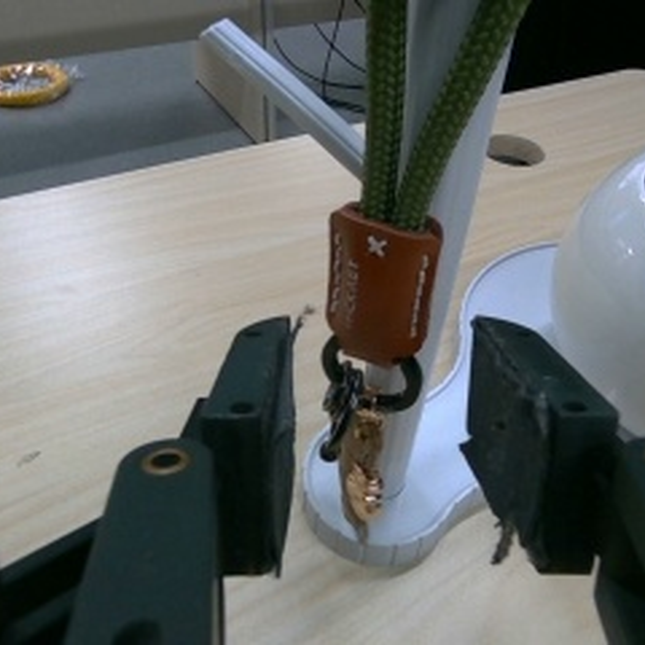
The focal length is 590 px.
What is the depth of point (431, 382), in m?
0.26
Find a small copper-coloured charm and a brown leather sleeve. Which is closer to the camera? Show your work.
Small copper-coloured charm: at (364, 466), depth ≈ 16.9 cm
Brown leather sleeve: at (382, 283), depth ≈ 12.3 cm
Compare the depths: 12.3 < 16.9
Closer: brown leather sleeve
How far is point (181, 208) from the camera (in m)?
0.36
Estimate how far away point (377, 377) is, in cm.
15.1
